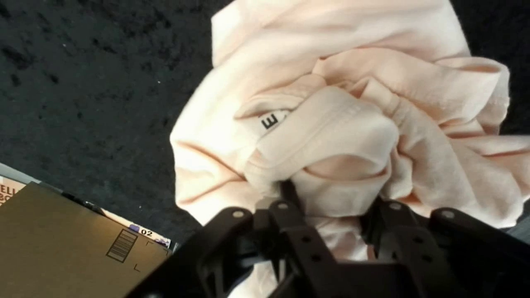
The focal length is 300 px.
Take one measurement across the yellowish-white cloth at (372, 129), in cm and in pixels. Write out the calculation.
Physical size: about 17.0 cm
Edges: (173, 129), (498, 129)
Apparent size = 498 - 173 = 325 px
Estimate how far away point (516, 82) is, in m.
0.164
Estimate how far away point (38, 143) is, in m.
0.207
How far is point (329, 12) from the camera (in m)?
0.139
